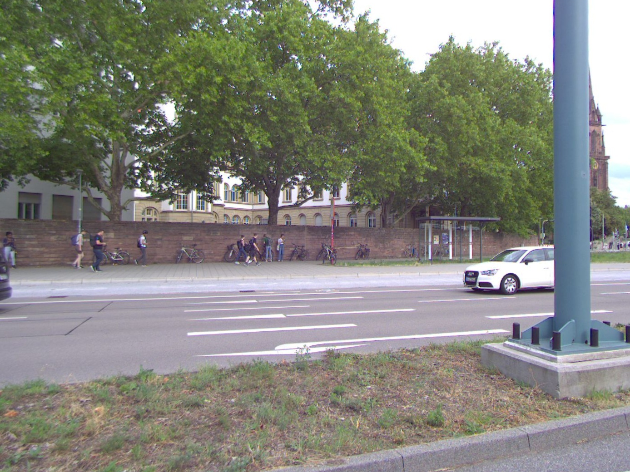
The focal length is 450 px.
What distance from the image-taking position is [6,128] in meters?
14.7

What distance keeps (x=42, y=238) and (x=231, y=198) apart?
155 feet

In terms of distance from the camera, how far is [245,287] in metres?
15.4

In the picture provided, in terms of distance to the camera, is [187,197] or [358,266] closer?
[358,266]

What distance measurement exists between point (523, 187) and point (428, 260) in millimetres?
24279

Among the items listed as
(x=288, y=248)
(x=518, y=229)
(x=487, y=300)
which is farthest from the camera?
(x=518, y=229)

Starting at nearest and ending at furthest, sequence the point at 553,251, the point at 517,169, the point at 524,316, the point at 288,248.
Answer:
the point at 553,251, the point at 524,316, the point at 288,248, the point at 517,169

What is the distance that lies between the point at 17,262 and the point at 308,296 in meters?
6.82

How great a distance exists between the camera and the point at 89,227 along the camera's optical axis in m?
22.6

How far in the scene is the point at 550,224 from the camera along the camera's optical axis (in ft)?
15.0

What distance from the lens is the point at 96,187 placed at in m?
27.7

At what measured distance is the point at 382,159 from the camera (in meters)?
27.7

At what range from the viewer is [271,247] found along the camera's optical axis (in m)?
28.0

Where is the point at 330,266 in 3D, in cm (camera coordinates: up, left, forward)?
(-138, -73, 2091)

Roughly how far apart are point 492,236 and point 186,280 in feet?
122

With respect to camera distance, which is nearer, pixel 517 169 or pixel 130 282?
pixel 130 282

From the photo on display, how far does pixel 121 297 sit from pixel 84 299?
0.95 metres

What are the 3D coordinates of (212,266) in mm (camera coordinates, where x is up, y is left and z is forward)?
(-1367, 4741, 20774)

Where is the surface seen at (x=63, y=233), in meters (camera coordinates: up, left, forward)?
(0.12, 12.32, 22.10)

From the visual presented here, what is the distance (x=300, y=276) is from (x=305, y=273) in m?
0.60

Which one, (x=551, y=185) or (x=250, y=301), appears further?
(x=250, y=301)

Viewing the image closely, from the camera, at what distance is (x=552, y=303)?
4.54 m

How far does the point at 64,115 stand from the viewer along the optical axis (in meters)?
18.9
